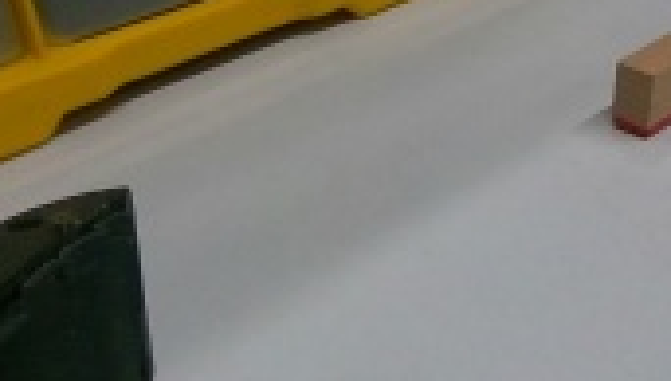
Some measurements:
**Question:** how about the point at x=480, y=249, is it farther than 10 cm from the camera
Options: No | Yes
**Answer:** Yes

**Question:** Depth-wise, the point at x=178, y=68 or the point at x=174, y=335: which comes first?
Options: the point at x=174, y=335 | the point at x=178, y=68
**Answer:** the point at x=174, y=335

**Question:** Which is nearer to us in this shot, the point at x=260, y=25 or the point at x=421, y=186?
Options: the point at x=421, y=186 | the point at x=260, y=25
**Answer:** the point at x=421, y=186

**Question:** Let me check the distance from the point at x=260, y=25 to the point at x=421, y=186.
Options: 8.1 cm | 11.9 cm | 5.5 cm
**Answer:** 11.9 cm

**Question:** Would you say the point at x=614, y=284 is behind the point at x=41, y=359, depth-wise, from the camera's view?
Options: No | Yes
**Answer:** Yes

